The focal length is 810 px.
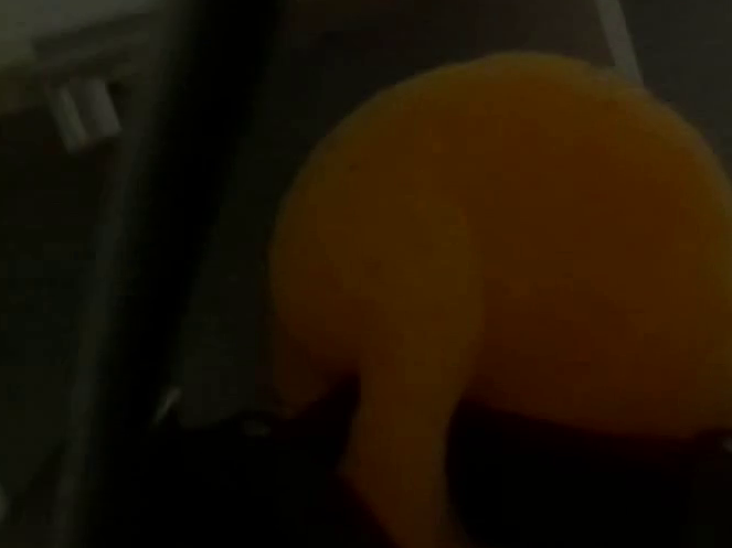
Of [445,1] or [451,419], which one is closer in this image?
[451,419]

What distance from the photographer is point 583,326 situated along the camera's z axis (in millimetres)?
126

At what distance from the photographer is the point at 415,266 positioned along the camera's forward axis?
12.5 cm

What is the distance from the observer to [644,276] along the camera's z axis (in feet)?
0.409

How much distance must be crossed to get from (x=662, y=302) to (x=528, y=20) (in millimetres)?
134

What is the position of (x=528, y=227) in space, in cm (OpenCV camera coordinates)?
(2.4, -0.7, 12.7)

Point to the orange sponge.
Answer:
(519,238)

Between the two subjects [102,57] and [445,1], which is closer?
[102,57]

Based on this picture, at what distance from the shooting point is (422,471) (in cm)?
12.1

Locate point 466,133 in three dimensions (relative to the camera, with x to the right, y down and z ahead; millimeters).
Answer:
(15, -21, 129)

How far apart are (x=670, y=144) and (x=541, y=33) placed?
0.393 ft

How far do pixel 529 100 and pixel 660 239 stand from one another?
2.8 centimetres

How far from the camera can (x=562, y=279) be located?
0.126 metres

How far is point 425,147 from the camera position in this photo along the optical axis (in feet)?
0.423

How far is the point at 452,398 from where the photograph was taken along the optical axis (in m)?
0.126

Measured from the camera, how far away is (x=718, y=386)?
126mm

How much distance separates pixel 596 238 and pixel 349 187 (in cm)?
3.8
